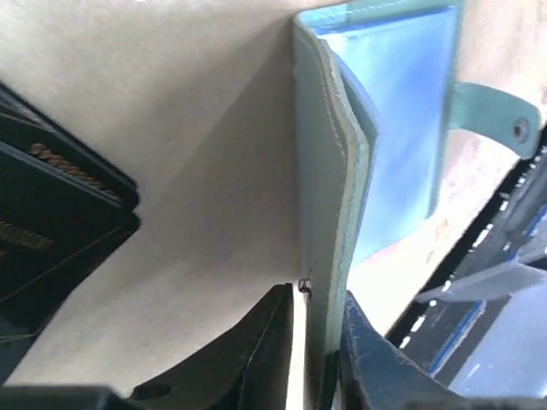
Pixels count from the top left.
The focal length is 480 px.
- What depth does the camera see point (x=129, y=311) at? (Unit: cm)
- 15.0 cm or so.
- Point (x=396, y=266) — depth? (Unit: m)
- Depth: 0.240 m.
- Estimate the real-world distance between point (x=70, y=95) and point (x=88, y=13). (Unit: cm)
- Best guess: 1.8 cm.
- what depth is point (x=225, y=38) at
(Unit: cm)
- Maybe 13.0 cm.
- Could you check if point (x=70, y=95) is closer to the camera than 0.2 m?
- Yes
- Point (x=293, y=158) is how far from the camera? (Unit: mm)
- Roughly 163 mm from the viewpoint.
